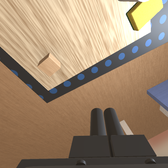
Is it the block @ (49, 64) or the surface at (12, 91) that's closer to the camera? the block @ (49, 64)
How far does the sponge @ (143, 13) lie from the point of view of this shot in cm? approximately 25.3cm
Depth reading at the surface at (72, 62) in cm? approximately 32.0cm
Identify whichever of the surface at (126, 105) and the surface at (64, 87) lies farther from the camera. the surface at (126, 105)
In this picture, how far from the camera is the surface at (58, 121) in cm? approximately 168.2cm
If I drew a straight line from the sponge @ (143, 13) to the block @ (49, 64), how long would it be in cm? approximately 29.8cm
What's the distance to the surface at (75, 111) from the camera position in cm? approximately 163.1cm
Give the depth of the surface at (109, 65) relative to the camera. (Unit: cm) approximately 35.4cm
